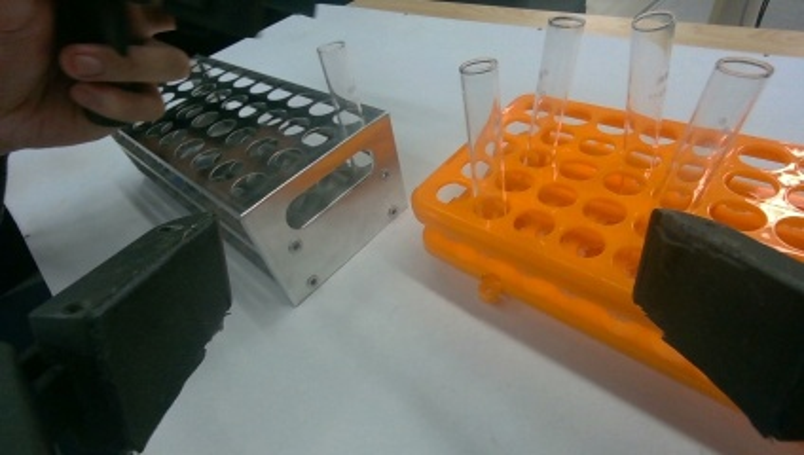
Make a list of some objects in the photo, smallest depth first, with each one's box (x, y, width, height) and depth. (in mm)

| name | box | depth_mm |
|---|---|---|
| clear glass test tube | [656, 57, 118, 153] | 129 |
| clear glass test tube | [622, 11, 53, 167] | 159 |
| clear glass test tube | [459, 57, 49, 163] | 159 |
| clear glass test tube | [525, 15, 61, 152] | 174 |
| orange test tube rack | [411, 95, 393, 309] | 181 |
| metal test tube rack | [116, 57, 292, 248] | 206 |
| clear glass test tube | [317, 42, 47, 85] | 213 |

